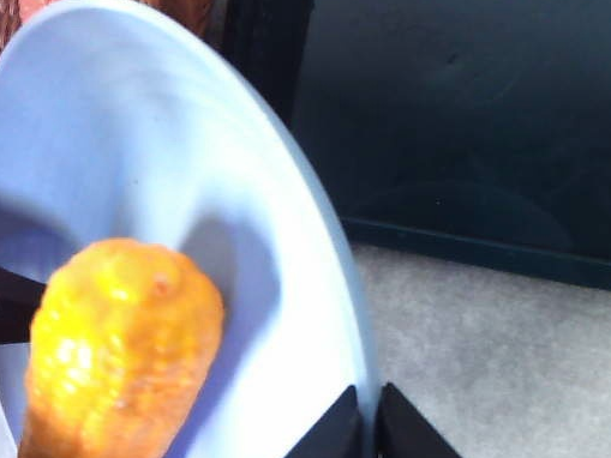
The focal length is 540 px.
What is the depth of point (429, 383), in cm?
23.2
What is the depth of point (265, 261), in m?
0.145
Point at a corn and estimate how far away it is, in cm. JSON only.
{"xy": [114, 368], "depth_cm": 14.2}
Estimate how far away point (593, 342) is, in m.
0.198
